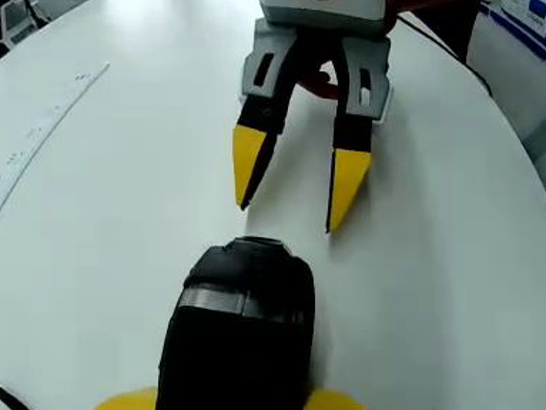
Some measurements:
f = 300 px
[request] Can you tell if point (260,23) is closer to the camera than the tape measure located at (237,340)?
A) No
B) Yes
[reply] A)
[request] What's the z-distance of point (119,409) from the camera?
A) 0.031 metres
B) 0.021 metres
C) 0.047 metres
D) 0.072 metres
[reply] D)
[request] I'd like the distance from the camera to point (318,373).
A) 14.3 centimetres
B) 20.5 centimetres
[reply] A)
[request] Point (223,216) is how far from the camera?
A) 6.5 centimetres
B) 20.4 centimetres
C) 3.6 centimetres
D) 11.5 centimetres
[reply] B)
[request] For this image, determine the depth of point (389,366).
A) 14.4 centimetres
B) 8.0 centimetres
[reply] A)
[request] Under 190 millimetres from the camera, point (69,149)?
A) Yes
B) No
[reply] B)
